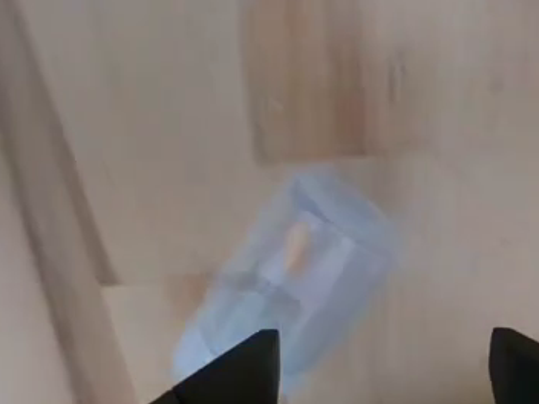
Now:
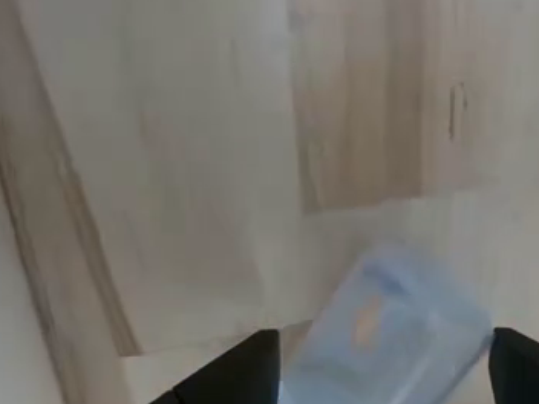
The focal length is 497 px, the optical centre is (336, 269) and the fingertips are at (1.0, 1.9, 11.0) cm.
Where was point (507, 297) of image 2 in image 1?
[456, 258]
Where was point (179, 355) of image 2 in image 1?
[152, 288]
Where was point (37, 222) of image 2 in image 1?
[29, 165]
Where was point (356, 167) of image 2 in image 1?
[302, 124]
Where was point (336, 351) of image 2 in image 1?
[279, 281]
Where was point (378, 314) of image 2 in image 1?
[325, 254]
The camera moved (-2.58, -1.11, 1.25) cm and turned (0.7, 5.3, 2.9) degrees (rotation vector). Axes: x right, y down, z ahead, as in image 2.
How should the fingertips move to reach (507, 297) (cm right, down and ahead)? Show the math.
Same point in image 1: (456, 258)
Lens distortion: small
Corrected for the turn = (456, 258) rotated by (-0.7, -5.3, -2.9) degrees = (408, 259)
Parallax in x = 408 - 507 = -99 px
Pixels from centre = 408 - 336 = 72 px
Depth = (focal length * move right - pixels from centre * move ahead) / parallax = (497 * (-2.58) - 72 * 1.25) / (-99) = (-1282.26 - 90) / (-99) = -1372.26 / (-99) = 13.9 cm
Right of the camera = (x - centre x) * depth / focal length = (507 - 336) * 13.9 / 497 = 4.8 cm
Down from the camera = (y - centre y) * depth / focal length = (297 - 269) * 13.9 / 497 = 0.8 cm
Offset = (right, down, depth) - fingertips = (4.8, 0.8, 13.9) - (1.0, 1.9, 11.0) = (3.8, -1.1, 2.9) cm
If I closed now, would that point be between the fingertips? no
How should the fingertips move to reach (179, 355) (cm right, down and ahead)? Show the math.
Same point in image 1: (152, 288)
Lens distortion: small
Corrected for the turn = (152, 288) rotated by (-0.7, -5.3, -2.9) degrees = (99, 306)
Parallax in x = 99 - 179 = -80 px
Pixels from centre = 99 - 336 = -237 px
Depth = (focal length * move right - pixels from centre * move ahead) / parallax = (497 * (-2.58) - (-237) * 1.25) / (-80) = (-1282.26 - (-296.25)) / (-80) = -986.01 / (-80) = 12.3 cm
Right of the camera = (x - centre x) * depth / focal length = (179 - 336) * 12.3 / 497 = -3.9 cm
Down from the camera = (y - centre y) * depth / focal length = (355 - 269) * 12.3 / 497 = 2.1 cm
Offset = (right, down, depth) - fingertips = (-3.9, 2.1, 12.3) - (1.0, 1.9, 11.0) = (-4.9, 0.2, 1.3) cm
If I closed now, would that point be between the fingertips? maybe
